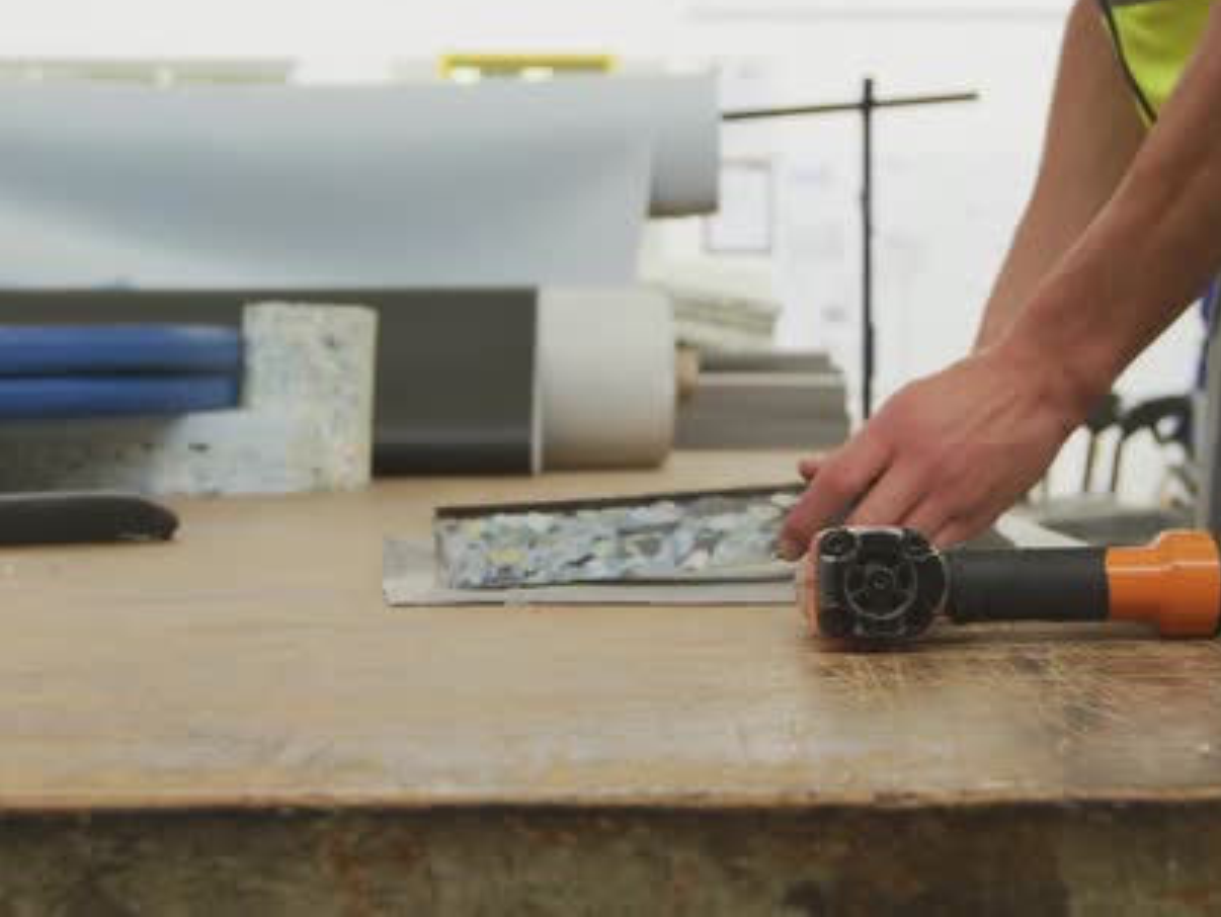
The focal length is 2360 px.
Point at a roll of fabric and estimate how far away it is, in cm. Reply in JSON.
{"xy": [605, 378], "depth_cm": 184.9}
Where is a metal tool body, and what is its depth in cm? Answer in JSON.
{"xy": [1012, 584], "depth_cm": 101.8}
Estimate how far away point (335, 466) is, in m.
1.672
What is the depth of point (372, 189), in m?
1.947
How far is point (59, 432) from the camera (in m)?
1.624
